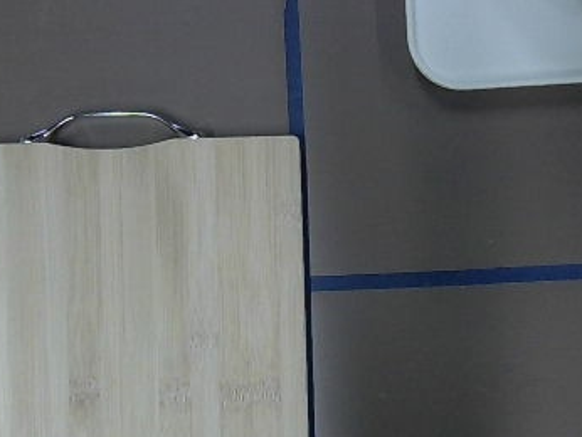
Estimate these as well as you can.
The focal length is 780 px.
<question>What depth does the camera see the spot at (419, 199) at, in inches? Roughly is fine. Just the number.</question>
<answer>20</answer>
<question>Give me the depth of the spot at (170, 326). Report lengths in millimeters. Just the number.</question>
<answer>497</answer>
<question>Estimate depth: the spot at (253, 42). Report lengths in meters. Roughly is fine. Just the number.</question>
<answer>0.51</answer>
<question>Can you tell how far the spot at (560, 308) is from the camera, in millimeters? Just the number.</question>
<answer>491</answer>
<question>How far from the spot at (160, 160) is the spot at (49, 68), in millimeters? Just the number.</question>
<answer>94</answer>
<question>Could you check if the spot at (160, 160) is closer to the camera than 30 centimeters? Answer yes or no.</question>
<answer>no</answer>
